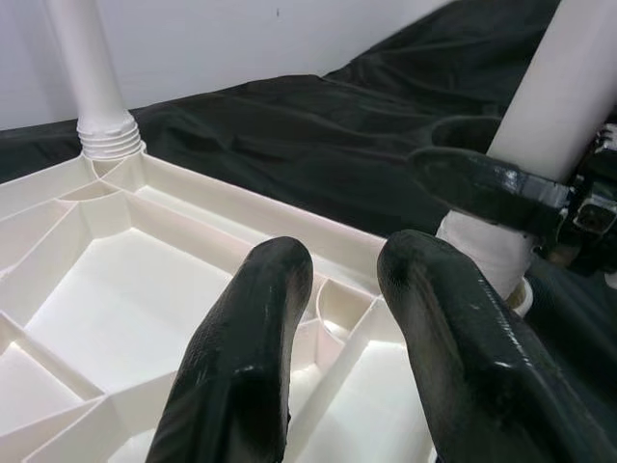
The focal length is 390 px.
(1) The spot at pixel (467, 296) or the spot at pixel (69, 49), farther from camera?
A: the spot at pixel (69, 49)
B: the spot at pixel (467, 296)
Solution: A
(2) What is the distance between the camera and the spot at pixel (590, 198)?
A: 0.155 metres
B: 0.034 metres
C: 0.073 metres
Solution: A
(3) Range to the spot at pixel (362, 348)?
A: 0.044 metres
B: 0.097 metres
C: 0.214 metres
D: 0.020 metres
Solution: C
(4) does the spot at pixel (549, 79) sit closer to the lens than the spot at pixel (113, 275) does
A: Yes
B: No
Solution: A
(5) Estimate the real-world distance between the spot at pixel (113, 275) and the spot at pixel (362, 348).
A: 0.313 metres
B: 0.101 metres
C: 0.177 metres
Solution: C
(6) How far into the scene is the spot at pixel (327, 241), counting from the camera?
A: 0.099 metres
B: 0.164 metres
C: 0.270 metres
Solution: C
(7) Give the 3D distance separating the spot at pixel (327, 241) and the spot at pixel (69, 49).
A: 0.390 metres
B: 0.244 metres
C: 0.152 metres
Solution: B
